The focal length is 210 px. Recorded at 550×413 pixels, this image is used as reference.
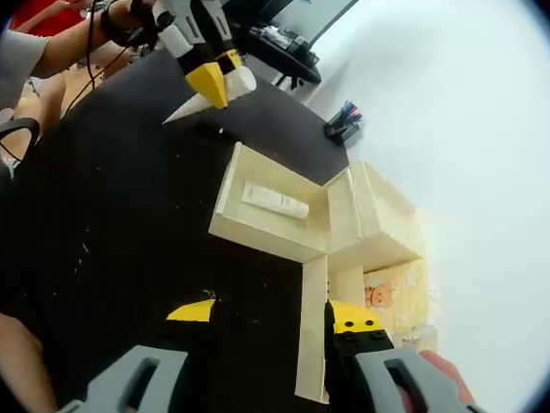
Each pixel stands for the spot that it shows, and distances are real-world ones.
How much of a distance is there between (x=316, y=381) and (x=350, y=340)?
7.93 inches

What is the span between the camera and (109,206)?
189mm

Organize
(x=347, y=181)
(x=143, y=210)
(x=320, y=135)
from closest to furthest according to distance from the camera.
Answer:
1. (x=143, y=210)
2. (x=347, y=181)
3. (x=320, y=135)

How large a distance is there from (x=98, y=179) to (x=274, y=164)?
259mm

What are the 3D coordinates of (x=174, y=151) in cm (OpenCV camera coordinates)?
(-15.4, -8.5, 28.3)

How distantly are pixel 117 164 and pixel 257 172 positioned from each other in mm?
217

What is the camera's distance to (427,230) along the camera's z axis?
0.339 metres

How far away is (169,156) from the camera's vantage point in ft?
0.898

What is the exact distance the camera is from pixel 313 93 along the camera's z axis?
118.3 cm

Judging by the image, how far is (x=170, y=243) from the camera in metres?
0.221

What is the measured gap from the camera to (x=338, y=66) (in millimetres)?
1028

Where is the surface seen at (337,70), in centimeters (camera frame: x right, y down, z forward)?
(37.7, -82.4, 101.3)

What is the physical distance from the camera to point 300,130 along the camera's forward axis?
21.73 inches

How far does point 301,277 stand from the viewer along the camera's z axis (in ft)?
1.023

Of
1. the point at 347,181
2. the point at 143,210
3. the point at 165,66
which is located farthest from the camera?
the point at 165,66

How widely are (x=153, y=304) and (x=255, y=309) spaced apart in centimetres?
12.8

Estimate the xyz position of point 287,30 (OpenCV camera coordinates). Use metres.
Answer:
(0.146, -2.030, 1.736)

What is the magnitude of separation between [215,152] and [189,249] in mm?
174

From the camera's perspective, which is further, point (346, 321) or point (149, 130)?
point (149, 130)

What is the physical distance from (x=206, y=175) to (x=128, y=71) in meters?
0.326

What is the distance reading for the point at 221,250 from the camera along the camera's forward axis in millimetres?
257

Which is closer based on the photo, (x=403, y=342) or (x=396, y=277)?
(x=403, y=342)

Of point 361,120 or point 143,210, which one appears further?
point 361,120
